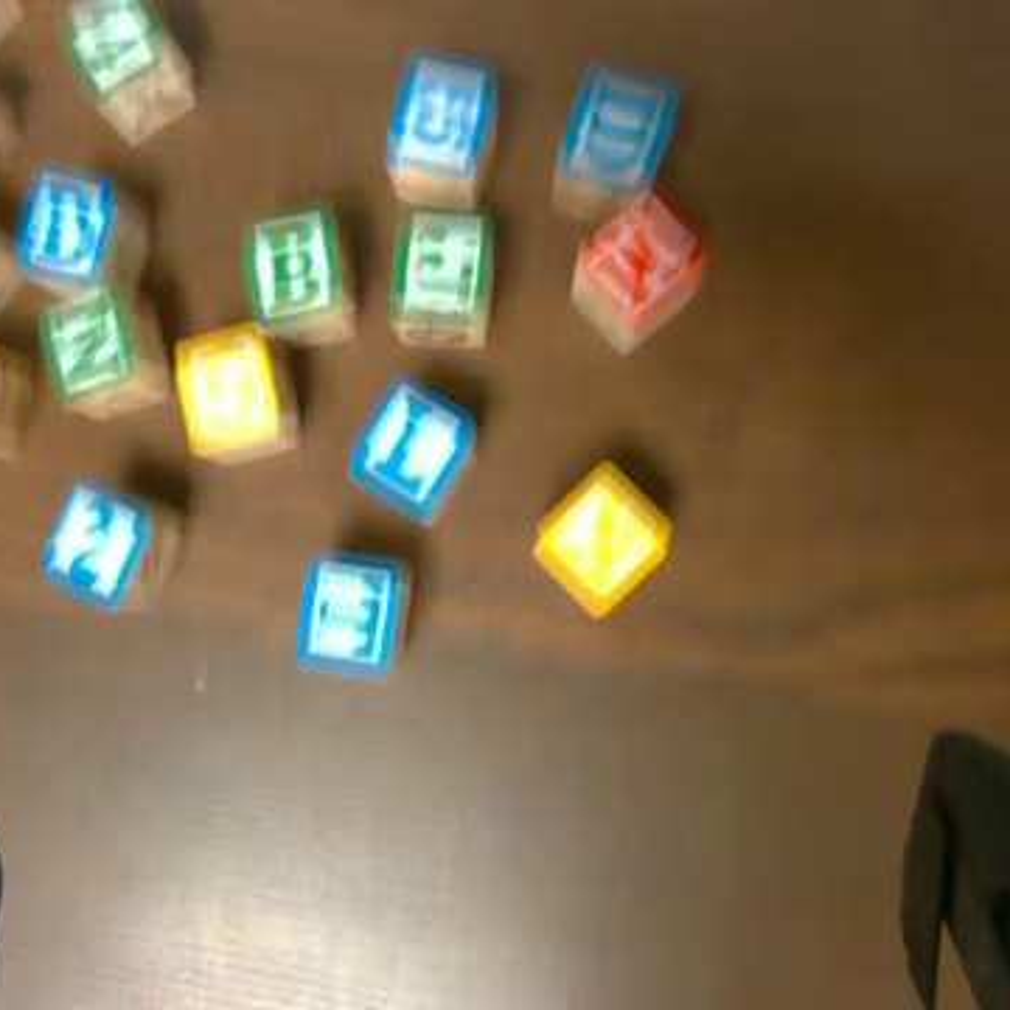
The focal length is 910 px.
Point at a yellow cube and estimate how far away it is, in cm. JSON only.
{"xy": [604, 531], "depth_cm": 28.0}
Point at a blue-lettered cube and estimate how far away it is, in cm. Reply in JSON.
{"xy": [441, 127], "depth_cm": 29.6}
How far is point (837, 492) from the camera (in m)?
0.303
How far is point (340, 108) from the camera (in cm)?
33.3
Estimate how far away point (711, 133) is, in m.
0.318
